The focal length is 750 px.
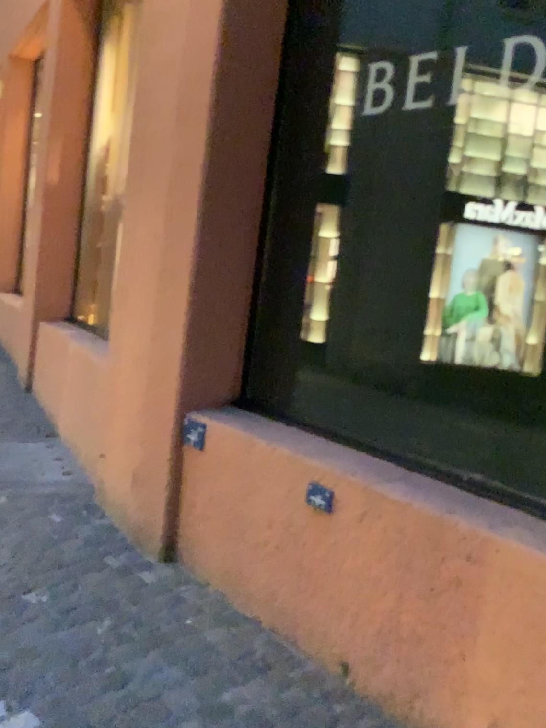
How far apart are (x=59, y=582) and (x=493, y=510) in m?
1.68

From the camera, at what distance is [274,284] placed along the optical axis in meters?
3.14

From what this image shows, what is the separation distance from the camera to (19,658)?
236 cm

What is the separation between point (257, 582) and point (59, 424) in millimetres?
2564

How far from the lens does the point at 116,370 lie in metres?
3.51

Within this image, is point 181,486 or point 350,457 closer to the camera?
point 350,457

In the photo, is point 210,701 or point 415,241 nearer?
point 210,701

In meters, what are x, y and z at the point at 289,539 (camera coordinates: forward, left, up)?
(2.60, -0.06, -0.60)

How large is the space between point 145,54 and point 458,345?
2.15 meters

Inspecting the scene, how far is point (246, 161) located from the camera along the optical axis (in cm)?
308

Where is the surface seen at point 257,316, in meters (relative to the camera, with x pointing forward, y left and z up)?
(3.22, 0.07, 0.20)

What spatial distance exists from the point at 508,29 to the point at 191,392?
1766mm

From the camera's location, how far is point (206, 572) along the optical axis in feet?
9.79

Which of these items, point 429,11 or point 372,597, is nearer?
point 372,597

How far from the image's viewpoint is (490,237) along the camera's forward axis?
92.0 inches

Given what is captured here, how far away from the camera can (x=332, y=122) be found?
2884 mm

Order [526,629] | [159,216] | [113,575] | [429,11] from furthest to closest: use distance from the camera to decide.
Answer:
[159,216] → [113,575] → [429,11] → [526,629]

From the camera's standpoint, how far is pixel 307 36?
9.83ft

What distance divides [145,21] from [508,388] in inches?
99.0

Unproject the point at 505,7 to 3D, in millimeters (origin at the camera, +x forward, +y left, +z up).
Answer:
(2303, -713, 1096)

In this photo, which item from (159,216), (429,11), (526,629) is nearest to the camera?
(526,629)

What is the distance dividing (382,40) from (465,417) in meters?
1.38

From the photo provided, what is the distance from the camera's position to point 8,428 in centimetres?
489
